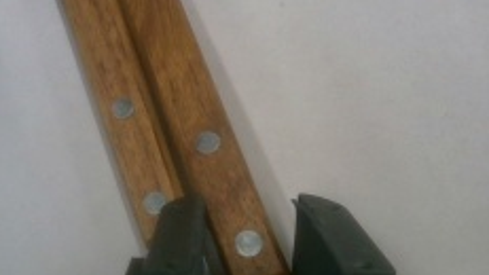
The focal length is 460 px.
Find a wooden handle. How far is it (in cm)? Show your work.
Pixel: (214, 170)
Edge pixels: (169, 145), (226, 122)
Size in the image = √((226 - 169)² + (145 - 122)²) = 61 px
True size ≈ 1.3 cm
Depth = focal length · true size / size in the image = 460 · 1.3 / 61 = 9.8 cm
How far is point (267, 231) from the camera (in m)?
0.087
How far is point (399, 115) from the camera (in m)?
0.128
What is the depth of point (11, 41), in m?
0.138
